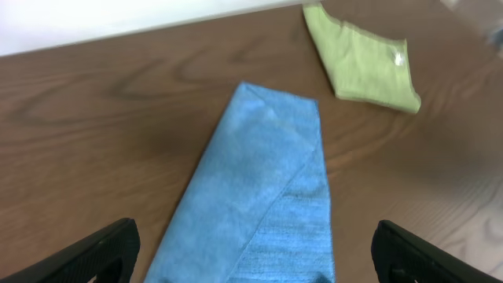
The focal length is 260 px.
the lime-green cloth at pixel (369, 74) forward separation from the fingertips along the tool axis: 0.394 metres.
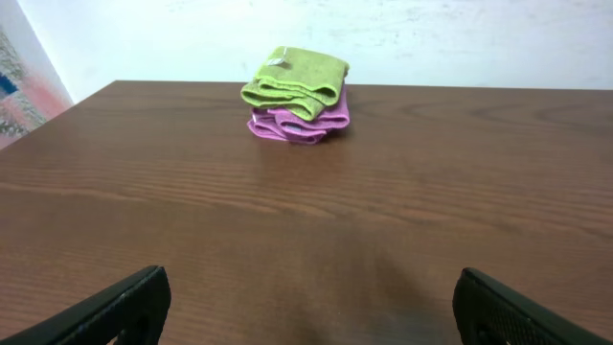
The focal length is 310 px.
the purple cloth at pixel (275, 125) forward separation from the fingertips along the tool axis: 0.343 metres.
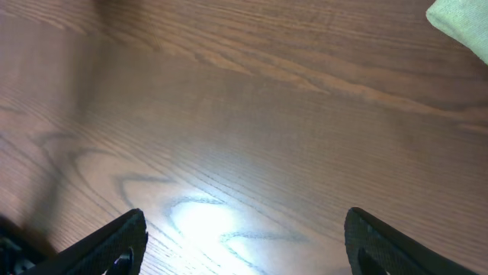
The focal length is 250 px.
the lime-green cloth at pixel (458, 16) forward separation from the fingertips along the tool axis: 0.221 metres.
